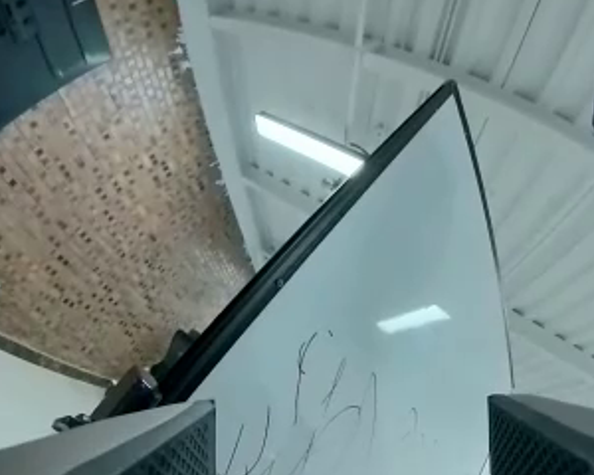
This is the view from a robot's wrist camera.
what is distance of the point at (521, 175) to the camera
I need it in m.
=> That's 1.50 meters.
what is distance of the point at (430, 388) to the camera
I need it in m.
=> That's 0.42 meters.
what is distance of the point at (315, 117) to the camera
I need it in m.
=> That's 2.29 meters.
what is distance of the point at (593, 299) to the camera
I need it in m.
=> That's 1.59 meters.
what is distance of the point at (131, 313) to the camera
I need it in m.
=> That's 2.85 meters.
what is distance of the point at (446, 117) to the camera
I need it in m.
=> That's 0.41 meters.
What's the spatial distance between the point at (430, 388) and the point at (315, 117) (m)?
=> About 2.22 meters, straight-line.
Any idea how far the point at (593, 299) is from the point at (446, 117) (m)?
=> That's roughly 2.44 meters.
